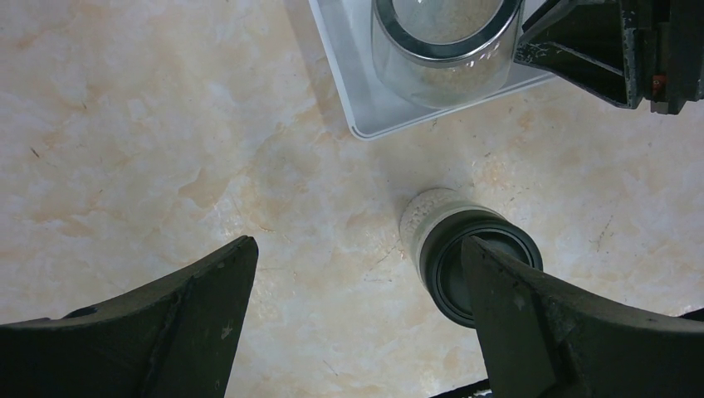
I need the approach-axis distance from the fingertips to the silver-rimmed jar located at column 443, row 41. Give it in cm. 8.1
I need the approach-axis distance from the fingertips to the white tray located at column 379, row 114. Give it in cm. 15.0
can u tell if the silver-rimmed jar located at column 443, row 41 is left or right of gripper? right
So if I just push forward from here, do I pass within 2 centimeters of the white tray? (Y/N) N
